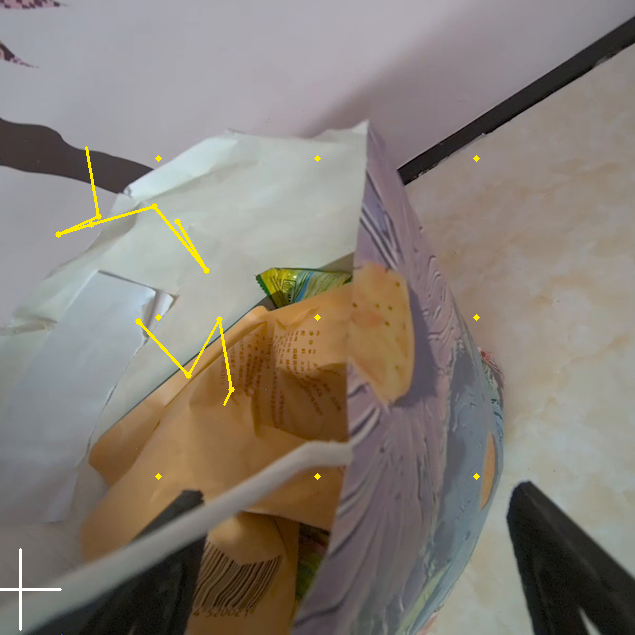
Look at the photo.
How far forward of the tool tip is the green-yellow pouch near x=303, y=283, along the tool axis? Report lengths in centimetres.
13.0 cm
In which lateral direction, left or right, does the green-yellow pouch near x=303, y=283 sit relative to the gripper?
left
